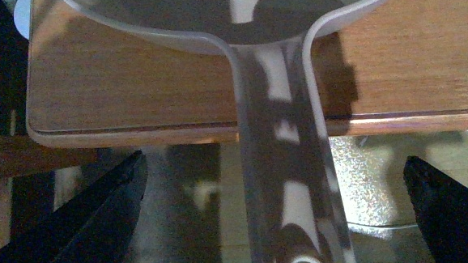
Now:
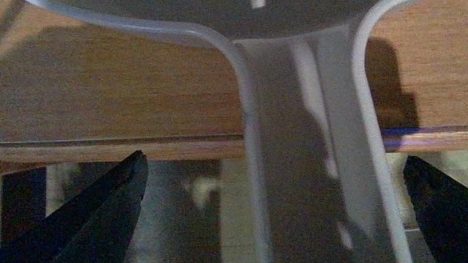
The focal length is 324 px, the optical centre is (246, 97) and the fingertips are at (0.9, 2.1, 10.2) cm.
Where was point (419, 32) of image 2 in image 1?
[371, 42]
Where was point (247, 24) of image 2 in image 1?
[241, 33]
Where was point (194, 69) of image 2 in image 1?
[200, 69]
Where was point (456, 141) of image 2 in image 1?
[400, 124]
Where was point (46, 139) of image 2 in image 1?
[84, 127]
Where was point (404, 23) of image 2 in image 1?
[359, 35]
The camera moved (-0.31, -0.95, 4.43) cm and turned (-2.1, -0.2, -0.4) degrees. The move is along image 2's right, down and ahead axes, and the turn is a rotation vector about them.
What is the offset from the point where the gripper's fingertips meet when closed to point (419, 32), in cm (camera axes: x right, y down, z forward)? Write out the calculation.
Same point in image 1: (371, 42)
Lens distortion: small
Corrected for the turn = (371, 42) rotated by (2.1, 0.2, 0.4) degrees = (374, 31)
Shift in x = 374 - 419 = -45 px
Pixels from centre = 374 - 246 = 128 px
Depth = (focal length × move right - pixels from centre × move ahead) / shift = (324 × (-0.31) - 128 × 4.43) / (-45) = (-100.44 - 567.04) / (-45) = -667.48 / (-45) = 14.8 cm
Right of the camera = (x - centre x) × depth / focal length = (419 - 246) × 14.8 / 324 = 7.9 cm
Down from the camera = (y - centre y) × depth / focal length = (32 - 97) × 14.8 / 324 = -3.0 cm
Offset = (right, down, depth) - fingertips = (7.9, -3.0, 14.8) - (0.9, 2.1, 10.2) = (7.0, -5.1, 4.6) cm
Between the fingers? no
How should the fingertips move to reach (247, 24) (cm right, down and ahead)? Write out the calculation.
Same point in image 1: (241, 33)
Lens distortion: small
Corrected for the turn = (241, 33) rotated by (2.1, 0.2, 0.4) degrees = (243, 21)
Shift in x = 243 - 247 = -4 px, too small to triangulate
Depth ≈ 14.4 cm
Right of the camera = (x - centre x) × depth / focal length = (247 - 246) × 14.4 / 324 = 0.0 cm
Down from the camera = (y - centre y) × depth / focal length = (24 - 97) × 14.4 / 324 = -3.2 cm
Offset = (right, down, depth) - fingertips = (0.0, -3.2, 14.4) - (0.9, 2.1, 10.2) = (-0.9, -5.3, 4.2) cm
Between the fingers? no
